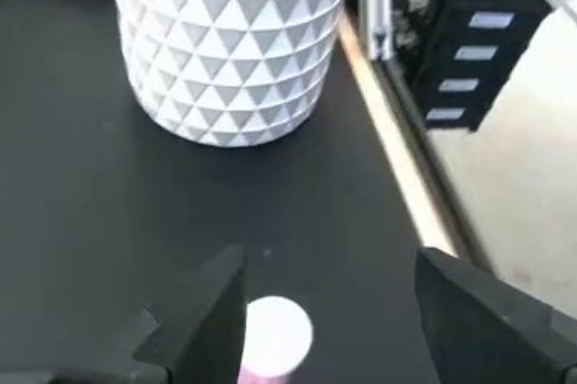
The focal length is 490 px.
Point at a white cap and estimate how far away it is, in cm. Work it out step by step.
Pixel: (277, 319)
Edges: (274, 376), (282, 298)
Apparent size = √((282 − 274)² + (376 − 298)²) = 78 px
Real size ≈ 2.6 cm
Depth = focal length × real size / apparent size = 490 × 2.6 / 78 = 16.3 cm
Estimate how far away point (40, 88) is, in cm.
31.8
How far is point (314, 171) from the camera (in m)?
0.305
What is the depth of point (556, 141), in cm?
155.4
